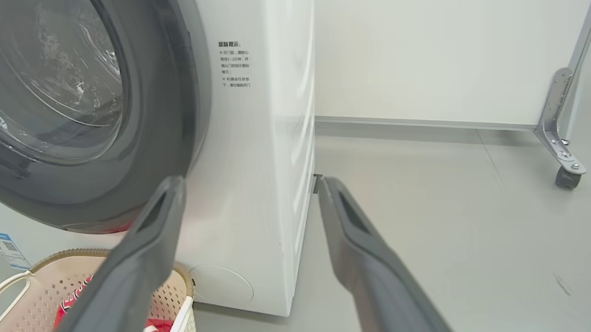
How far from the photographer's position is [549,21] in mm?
792

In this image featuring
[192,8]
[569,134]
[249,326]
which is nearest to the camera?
[192,8]

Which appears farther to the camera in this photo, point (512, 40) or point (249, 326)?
point (512, 40)

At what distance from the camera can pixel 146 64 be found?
0.905ft

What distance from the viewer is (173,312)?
1.464ft

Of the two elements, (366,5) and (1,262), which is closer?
(1,262)

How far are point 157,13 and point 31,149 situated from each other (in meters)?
0.306

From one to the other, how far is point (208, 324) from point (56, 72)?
0.411m

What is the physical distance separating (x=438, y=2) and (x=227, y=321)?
2.510 ft

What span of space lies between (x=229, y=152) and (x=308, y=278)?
1.090ft

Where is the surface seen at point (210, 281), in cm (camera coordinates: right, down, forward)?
(-12.0, 16.4, 46.7)

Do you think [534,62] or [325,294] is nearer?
[325,294]

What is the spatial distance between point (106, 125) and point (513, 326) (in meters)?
0.615

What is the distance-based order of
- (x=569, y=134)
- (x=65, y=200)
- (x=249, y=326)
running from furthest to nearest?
(x=569, y=134) → (x=249, y=326) → (x=65, y=200)

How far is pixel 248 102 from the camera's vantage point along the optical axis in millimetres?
320

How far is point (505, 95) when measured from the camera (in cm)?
88.7

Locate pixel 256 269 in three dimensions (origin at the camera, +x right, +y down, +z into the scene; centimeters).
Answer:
(-5.2, 13.5, 44.1)

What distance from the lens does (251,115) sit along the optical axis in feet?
1.068

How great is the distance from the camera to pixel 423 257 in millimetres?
639

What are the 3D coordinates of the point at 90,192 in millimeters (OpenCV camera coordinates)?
(-248, 32, 382)

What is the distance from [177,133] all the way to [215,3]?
0.371 feet

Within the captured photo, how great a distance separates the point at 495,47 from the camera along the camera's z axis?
831 mm

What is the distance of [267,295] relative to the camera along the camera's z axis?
0.473m
